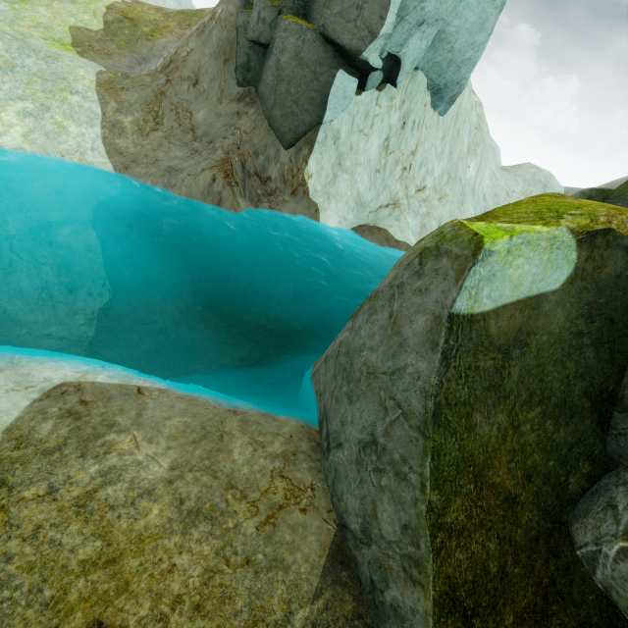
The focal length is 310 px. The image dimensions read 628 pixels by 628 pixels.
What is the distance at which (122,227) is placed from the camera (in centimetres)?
1480

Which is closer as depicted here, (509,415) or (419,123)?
(509,415)

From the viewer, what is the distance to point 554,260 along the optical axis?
4.20m

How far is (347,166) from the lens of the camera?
19203 millimetres

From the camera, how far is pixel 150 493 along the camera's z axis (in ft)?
15.8

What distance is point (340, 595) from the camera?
15.0ft

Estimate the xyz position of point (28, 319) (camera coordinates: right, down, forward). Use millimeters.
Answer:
(-11092, 210, 12219)

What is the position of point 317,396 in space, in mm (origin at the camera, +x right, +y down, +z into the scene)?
(84, 2033, 7699)

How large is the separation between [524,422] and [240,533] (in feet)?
14.5

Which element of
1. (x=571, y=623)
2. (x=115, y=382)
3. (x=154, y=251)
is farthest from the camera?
(x=154, y=251)

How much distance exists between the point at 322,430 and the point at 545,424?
12.9 ft

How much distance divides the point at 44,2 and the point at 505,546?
34.4 m

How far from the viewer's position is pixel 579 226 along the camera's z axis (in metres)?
4.21

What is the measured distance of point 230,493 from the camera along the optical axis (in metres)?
5.18

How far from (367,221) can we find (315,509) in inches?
688

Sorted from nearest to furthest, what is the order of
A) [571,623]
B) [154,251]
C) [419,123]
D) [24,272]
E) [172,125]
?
[571,623]
[24,272]
[154,251]
[172,125]
[419,123]

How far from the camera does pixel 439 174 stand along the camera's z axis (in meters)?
22.1

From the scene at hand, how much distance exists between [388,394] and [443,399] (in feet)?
2.91

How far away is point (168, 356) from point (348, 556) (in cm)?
1198

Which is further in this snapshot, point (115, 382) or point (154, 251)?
point (154, 251)

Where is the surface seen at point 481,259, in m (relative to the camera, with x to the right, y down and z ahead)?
(2.20, -0.72, 4.14)

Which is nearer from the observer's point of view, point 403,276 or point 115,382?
point 403,276

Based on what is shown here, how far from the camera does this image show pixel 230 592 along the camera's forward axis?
422 cm
